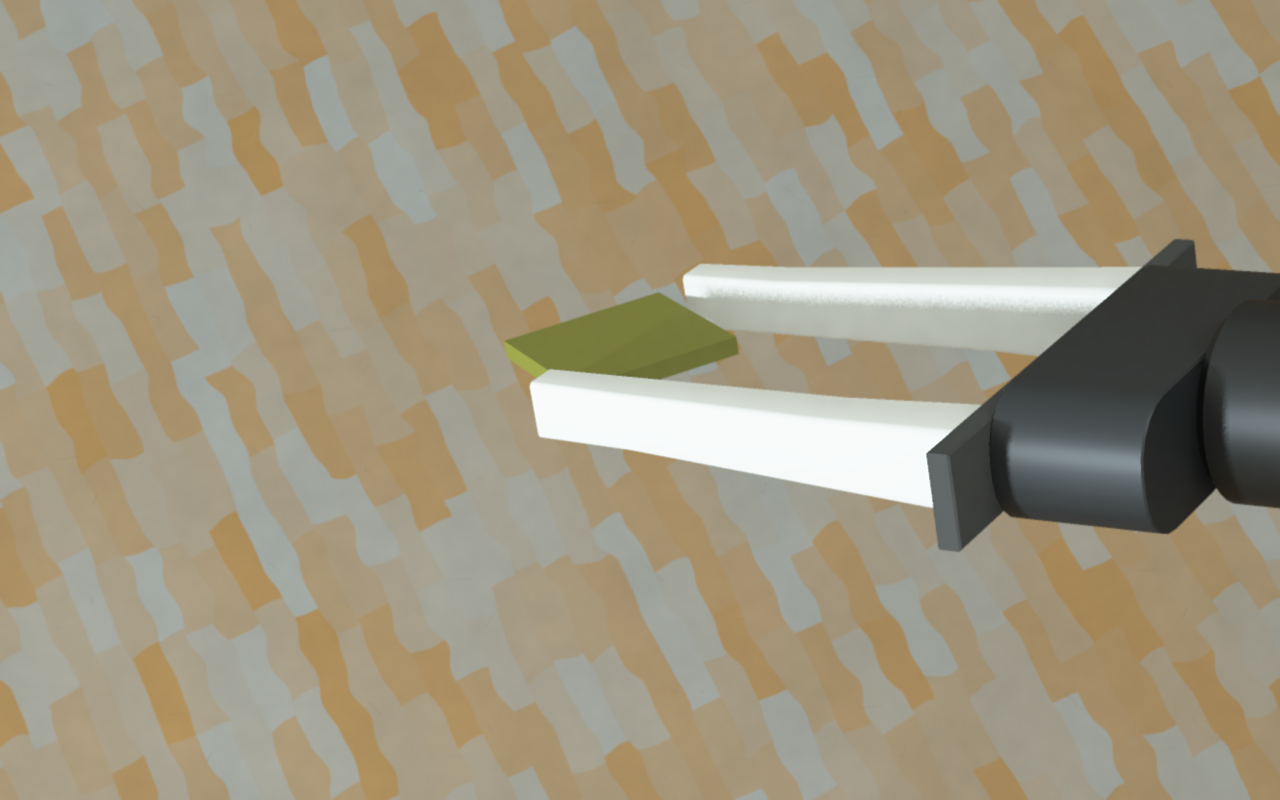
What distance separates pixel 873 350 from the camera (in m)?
2.006

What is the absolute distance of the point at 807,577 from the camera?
195.9 cm

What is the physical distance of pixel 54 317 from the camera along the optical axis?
206.8cm

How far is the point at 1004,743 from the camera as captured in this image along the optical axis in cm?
191.2

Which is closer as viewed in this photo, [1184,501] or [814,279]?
[1184,501]

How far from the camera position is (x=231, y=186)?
2087mm

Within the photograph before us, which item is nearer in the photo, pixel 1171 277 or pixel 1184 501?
pixel 1184 501

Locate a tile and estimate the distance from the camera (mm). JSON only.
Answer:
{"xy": [626, 342], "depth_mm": 885}

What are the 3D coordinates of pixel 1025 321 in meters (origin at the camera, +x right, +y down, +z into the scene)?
(0.096, -0.019, 0.860)

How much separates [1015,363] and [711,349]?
44.76 inches

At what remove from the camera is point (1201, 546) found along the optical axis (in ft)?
6.372

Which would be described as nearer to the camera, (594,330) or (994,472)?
(994,472)

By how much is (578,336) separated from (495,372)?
113.3 cm

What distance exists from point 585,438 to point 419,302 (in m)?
1.204

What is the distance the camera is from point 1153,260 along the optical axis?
0.854 meters

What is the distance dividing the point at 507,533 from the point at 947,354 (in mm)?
273

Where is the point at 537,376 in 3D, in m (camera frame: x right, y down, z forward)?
(-0.026, -0.006, 0.884)

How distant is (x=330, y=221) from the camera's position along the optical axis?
81.58 inches
